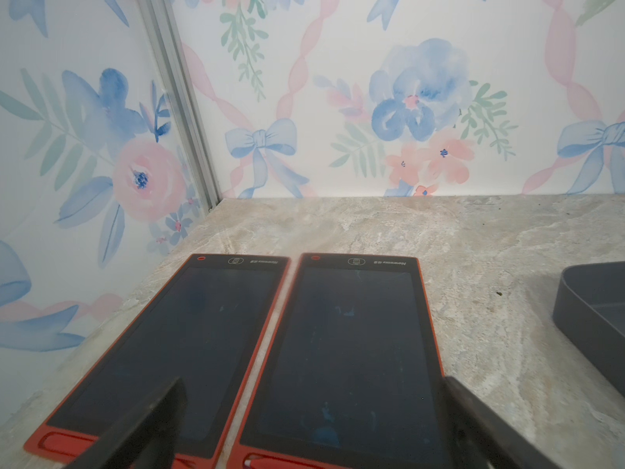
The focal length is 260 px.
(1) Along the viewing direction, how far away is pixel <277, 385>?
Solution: Roughly 0.204m from the viewpoint.
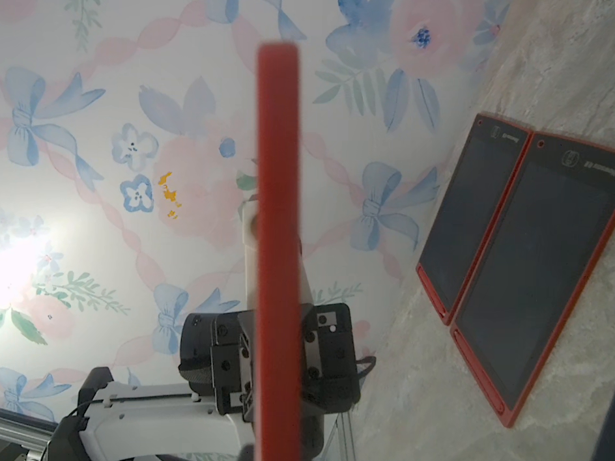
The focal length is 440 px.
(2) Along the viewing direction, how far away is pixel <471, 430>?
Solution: Roughly 0.402m from the viewpoint.
